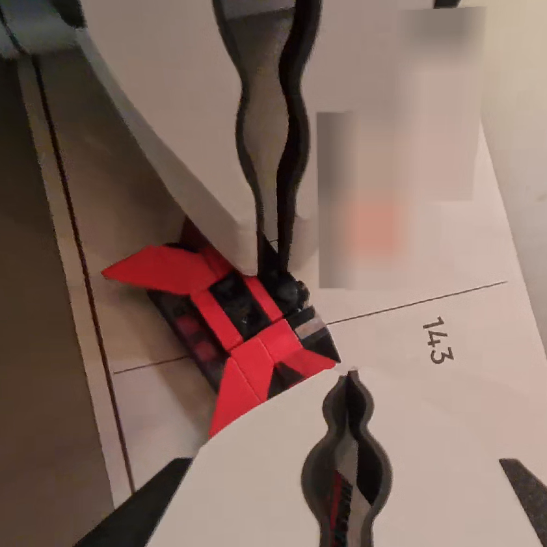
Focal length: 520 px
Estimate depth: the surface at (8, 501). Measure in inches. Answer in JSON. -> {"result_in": 5.6}
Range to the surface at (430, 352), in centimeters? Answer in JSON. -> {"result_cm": 14.4}
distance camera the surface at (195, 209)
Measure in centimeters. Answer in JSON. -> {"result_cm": 12.3}
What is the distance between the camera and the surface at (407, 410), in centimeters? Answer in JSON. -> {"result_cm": 10.2}
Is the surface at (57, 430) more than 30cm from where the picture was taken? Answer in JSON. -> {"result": false}
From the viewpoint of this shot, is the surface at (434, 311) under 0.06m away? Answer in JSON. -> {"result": false}
